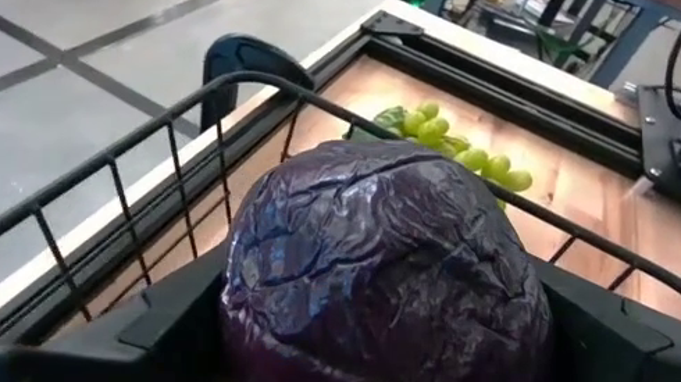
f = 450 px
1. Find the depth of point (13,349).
About 1.4in
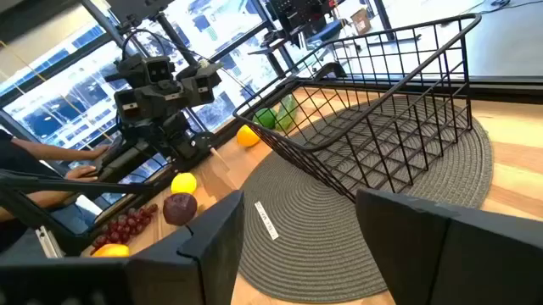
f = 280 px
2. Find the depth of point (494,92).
About 13.5in
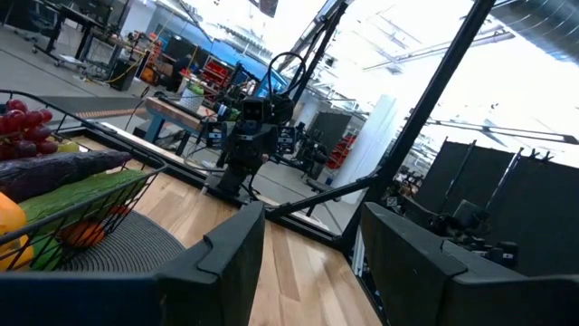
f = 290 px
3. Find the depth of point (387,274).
About 3.4in
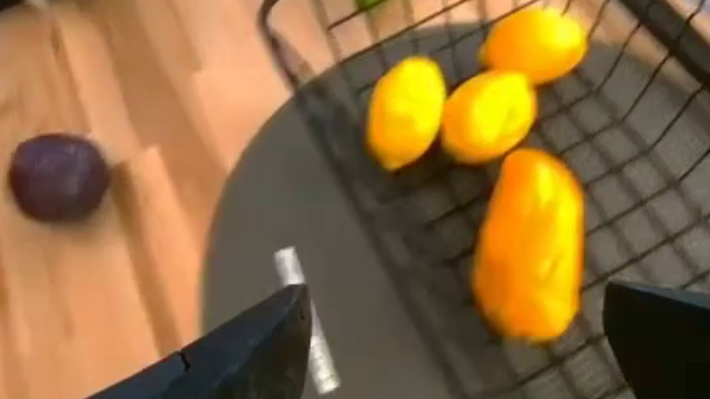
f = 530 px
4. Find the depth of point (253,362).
About 3.0in
